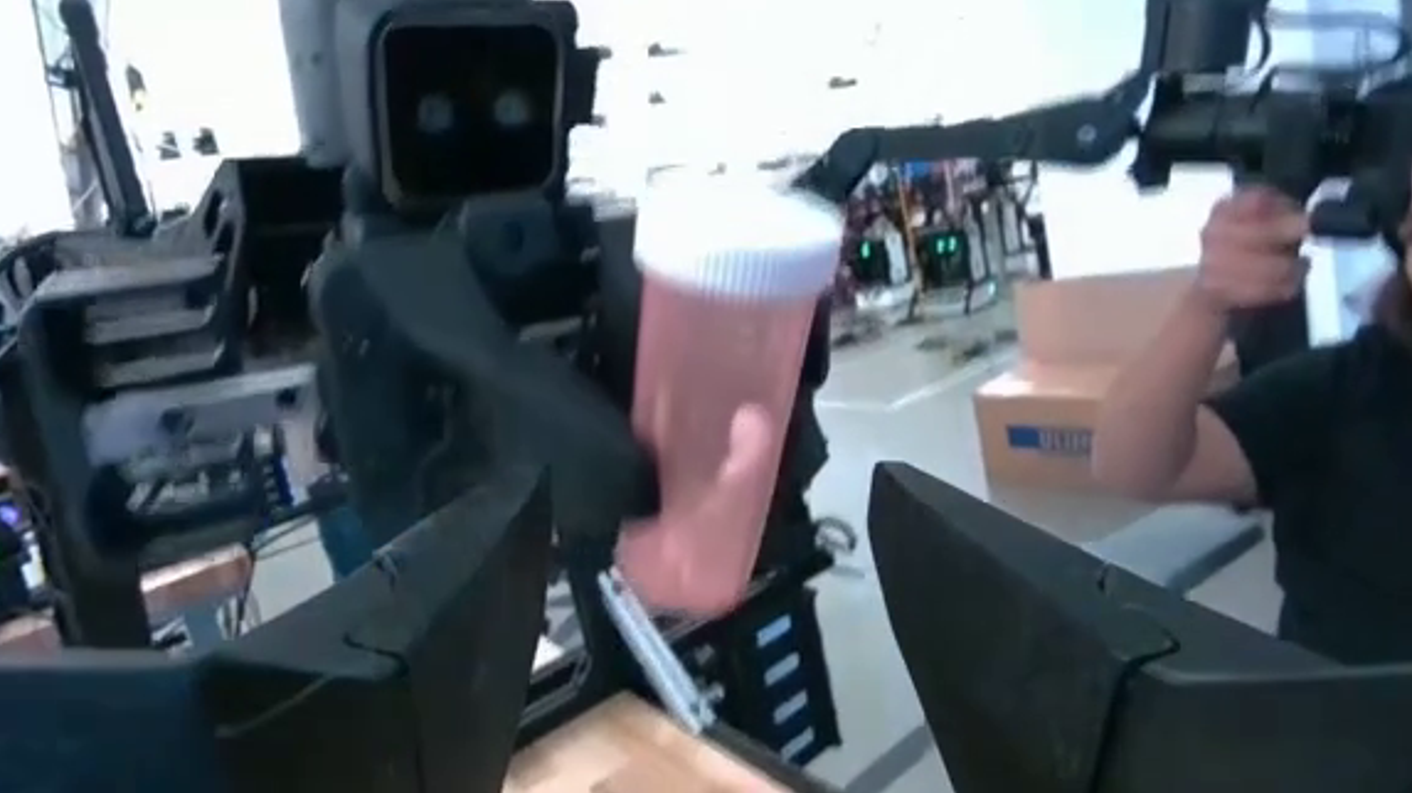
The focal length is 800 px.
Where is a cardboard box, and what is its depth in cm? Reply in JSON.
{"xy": [1087, 318], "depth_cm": 339.3}
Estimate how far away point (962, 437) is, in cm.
385.2
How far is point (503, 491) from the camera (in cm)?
9.2
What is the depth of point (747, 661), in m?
0.801
